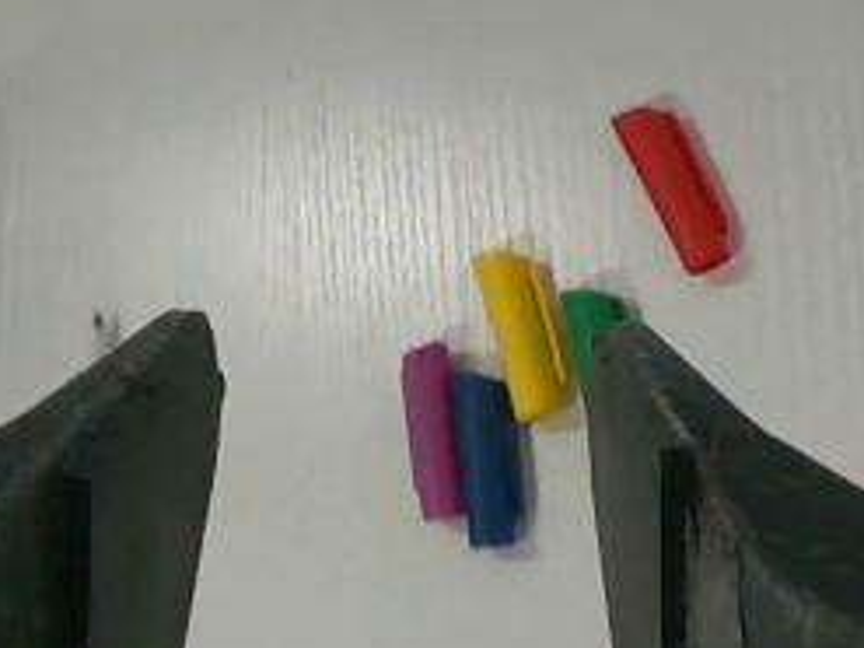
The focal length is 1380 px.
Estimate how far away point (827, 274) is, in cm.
30.1
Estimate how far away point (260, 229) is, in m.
0.375
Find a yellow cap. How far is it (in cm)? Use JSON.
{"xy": [515, 285], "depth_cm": 32.6}
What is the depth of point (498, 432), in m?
0.323
